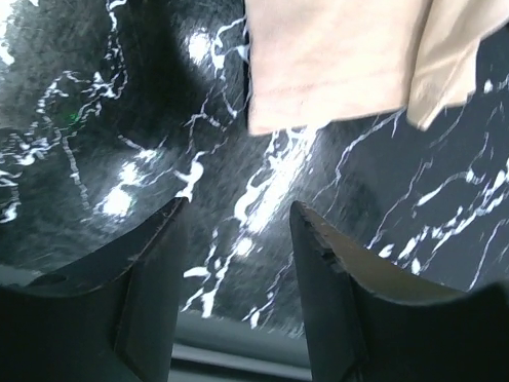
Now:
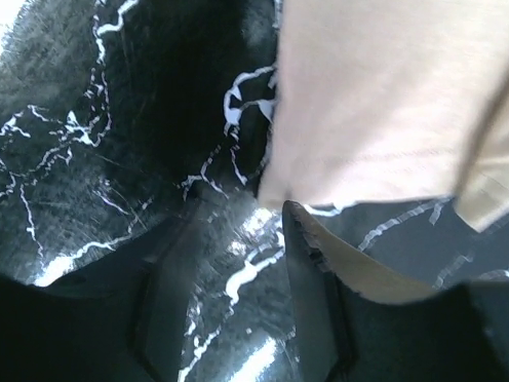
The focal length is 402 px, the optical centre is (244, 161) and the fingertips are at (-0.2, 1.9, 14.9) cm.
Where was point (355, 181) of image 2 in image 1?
[323, 103]
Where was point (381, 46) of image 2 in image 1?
out of view
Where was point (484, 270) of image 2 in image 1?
[448, 174]
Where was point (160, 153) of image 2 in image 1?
[168, 98]
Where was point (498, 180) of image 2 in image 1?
[431, 83]
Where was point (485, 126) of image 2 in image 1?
[417, 46]
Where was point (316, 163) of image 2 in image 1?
[289, 92]
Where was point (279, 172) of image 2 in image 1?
[261, 103]
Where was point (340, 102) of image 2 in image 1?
[298, 39]
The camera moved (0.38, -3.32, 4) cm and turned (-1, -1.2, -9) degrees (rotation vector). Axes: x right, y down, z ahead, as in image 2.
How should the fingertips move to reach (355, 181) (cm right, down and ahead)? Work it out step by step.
Match in image 1: (323, 103)
Lens distortion: small
Without the rotation = (323, 103) rotated by (1, 1.2, 9) degrees = (341, 109)
Shift in y = 109 - 181 = -72 px
Pixels from centre = 109 - 161 = -52 px
Depth = (focal length * move down - pixels from centre * move ahead) / shift = (402 * (-3.32) - (-52) * 4) / (-72) = (-1334.64 - (-208)) / (-72) = -1126.64 / (-72) = 15.6 cm
Right of the camera = (x - centre x) * depth / focal length = (355 - 244) * 15.6 / 402 = 4.3 cm
Down from the camera = (y - centre y) * depth / focal length = (181 - 161) * 15.6 / 402 = 0.8 cm
From the fingertips = (right, down, depth) - fingertips = (4.3, 0.8, 15.6) - (-0.2, 1.9, 14.9) = (4.5, -1.1, 0.7) cm
Between the fingers? maybe
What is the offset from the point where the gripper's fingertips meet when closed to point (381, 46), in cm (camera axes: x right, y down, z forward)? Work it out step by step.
Match in image 1: out of view, so can't triangulate
Estimated depth: about 13.6 cm
Right of the camera = (x - centre x) * depth / focal length = (381 - 244) * 13.6 / 402 = 4.6 cm
Down from the camera = (y - centre y) * depth / focal length = (46 - 161) * 13.6 / 402 = -3.9 cm
From the fingertips = (right, down, depth) - fingertips = (4.6, -3.9, 13.6) - (-0.2, 1.9, 14.9) = (4.8, -5.8, -1.3) cm
Between the fingers? no
